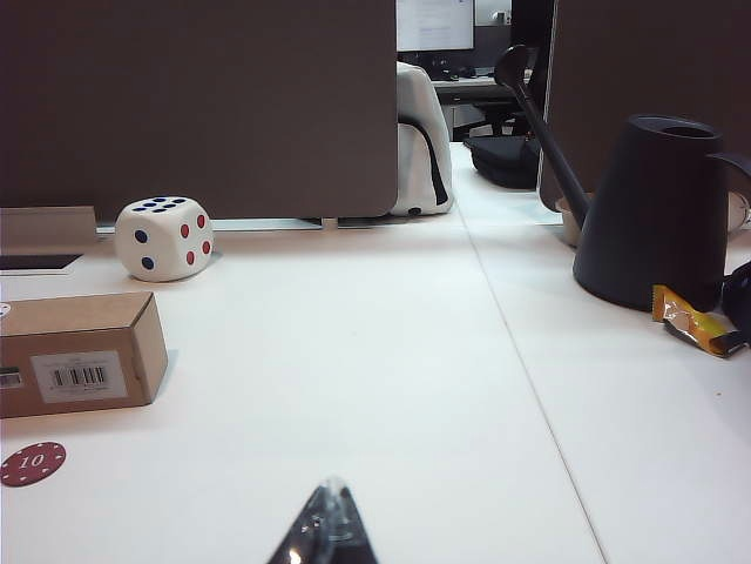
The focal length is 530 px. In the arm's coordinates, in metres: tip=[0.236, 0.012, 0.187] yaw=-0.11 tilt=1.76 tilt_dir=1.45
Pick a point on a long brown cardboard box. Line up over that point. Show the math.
Long brown cardboard box: pixel (78, 348)
Where the gripper would land: below the image
Error right in the image ≈ -0.216 m
Error up in the image ≈ 0.262 m
Image right, in the arm's axes = (cos(yaw), sin(yaw)) = (cos(-0.11), sin(-0.11)) = (0.994, -0.110)
Image up, in the arm's axes = (-sin(yaw), cos(yaw)) = (0.110, 0.994)
Move = error right * image right + error up * image up = -0.216 * (0.994, -0.110) + 0.262 * (0.110, 0.994) = (-0.186, 0.284) m
New position = tip + move = (0.236, 0.012) + (-0.186, 0.284) = (0.050, 0.296) m
Distance to move = sqrt((-0.186)^2 + 0.284^2) = 0.339 m
Lined up to begin with (within 0.02 m)? 0.339 >= 0.02, so no
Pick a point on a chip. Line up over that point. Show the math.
Chip: pixel (32, 464)
Where the gripper would land: below the image
Error right in the image ≈ -0.229 m
Error up in the image ≈ 0.204 m
Image right, in the arm's axes = (cos(yaw), sin(yaw)) = (cos(-0.11), sin(-0.11)) = (0.994, -0.110)
Image up, in the arm's axes = (-sin(yaw), cos(yaw)) = (0.110, 0.994)
Move = error right * image right + error up * image up = -0.229 * (0.994, -0.110) + 0.204 * (0.110, 0.994) = (-0.205, 0.228) m
New position = tip + move = (0.236, 0.012) + (-0.205, 0.228) = (0.031, 0.240) m
Distance to move = sqrt((-0.205)^2 + 0.228^2) = 0.307 m
Lined up to begin with (within 0.02 m)? 0.307 >= 0.02, so no
